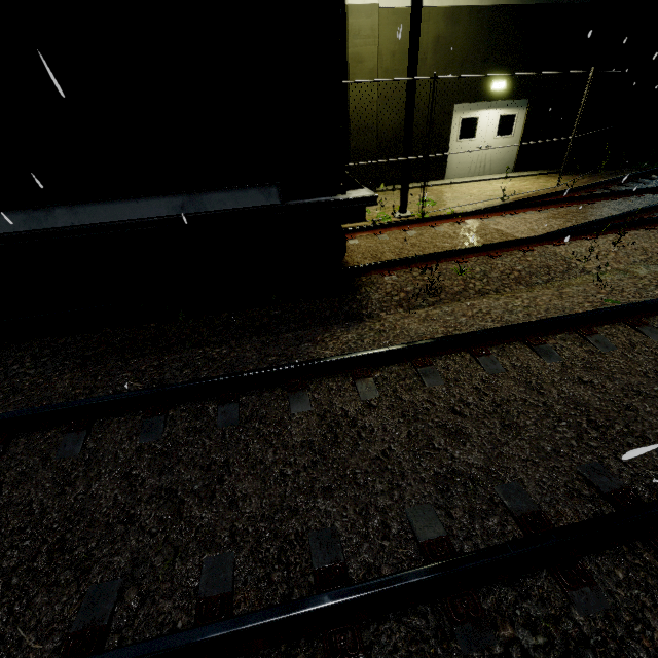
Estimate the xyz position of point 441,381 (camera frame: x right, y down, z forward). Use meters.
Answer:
(1.20, 0.57, 3.51)

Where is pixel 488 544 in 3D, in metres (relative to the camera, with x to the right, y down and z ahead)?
(1.07, 1.44, 2.20)

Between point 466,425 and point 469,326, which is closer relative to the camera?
point 466,425

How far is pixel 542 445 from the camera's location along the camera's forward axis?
2816 millimetres

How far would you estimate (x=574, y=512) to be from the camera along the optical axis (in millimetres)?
2340

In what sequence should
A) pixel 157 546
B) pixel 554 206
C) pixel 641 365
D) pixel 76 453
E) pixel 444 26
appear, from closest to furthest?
pixel 157 546, pixel 76 453, pixel 641 365, pixel 554 206, pixel 444 26

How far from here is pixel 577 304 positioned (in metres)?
4.67

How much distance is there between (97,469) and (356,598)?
2.43 m

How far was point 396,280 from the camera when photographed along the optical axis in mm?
5574

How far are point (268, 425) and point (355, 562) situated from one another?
140 centimetres

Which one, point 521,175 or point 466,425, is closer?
point 466,425

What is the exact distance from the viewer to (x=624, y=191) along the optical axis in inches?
350

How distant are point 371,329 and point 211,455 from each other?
255 cm

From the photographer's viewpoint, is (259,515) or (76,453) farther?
(76,453)

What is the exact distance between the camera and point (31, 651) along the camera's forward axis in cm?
188

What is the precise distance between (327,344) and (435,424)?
5.52 ft

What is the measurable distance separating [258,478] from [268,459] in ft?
0.62

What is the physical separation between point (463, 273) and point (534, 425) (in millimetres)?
3220

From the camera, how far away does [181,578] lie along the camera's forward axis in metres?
2.15

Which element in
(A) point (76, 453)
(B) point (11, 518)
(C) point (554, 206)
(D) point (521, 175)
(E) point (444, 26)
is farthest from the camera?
(D) point (521, 175)

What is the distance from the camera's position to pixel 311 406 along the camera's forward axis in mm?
3330

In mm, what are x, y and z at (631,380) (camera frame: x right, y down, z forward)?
(3111, 534, 3381)

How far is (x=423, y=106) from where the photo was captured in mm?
11430
